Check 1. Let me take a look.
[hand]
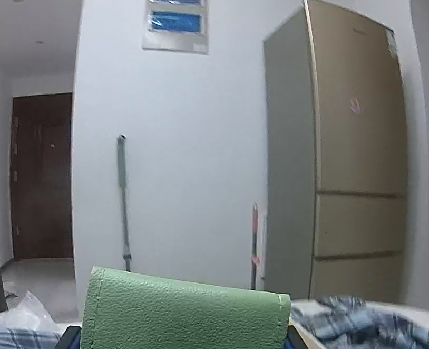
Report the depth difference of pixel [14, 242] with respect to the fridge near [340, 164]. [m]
around 2.35 m
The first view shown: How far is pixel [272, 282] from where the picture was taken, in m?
around 1.54 m
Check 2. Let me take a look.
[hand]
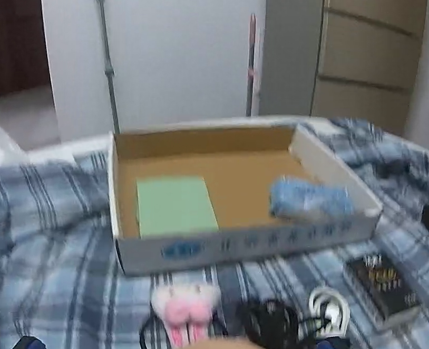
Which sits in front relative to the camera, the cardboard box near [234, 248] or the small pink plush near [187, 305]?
the small pink plush
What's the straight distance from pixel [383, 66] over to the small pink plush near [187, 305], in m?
around 1.27 m
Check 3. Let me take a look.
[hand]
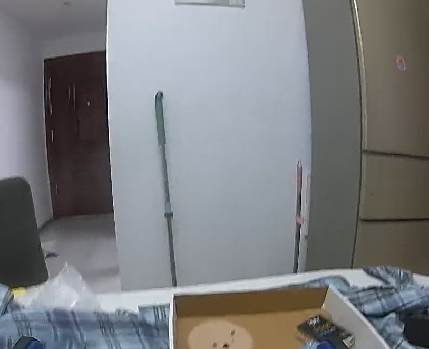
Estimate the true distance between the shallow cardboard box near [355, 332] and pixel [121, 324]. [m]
around 0.31 m
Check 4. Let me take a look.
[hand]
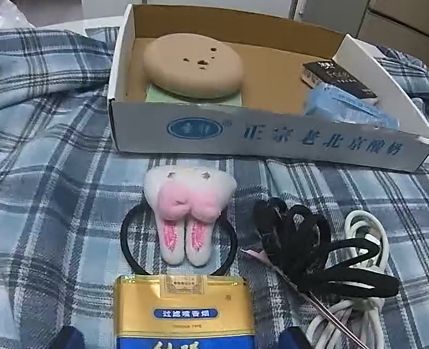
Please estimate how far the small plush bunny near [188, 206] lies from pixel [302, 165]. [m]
around 0.10 m
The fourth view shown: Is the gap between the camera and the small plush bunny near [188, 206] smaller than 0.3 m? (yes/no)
yes
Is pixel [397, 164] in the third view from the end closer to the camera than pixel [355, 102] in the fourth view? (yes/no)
no
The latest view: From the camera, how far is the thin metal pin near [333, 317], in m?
around 0.13 m
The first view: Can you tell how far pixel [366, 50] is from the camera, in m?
around 1.27 m
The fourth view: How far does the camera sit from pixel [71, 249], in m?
around 0.15 m
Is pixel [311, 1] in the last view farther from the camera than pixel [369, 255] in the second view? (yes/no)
yes
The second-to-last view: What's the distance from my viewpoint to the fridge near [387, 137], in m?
around 1.09 m
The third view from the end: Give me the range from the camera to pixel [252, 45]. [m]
around 1.14 m
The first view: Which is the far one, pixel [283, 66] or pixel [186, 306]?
pixel [283, 66]
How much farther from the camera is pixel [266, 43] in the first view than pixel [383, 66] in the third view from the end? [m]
0.51 m
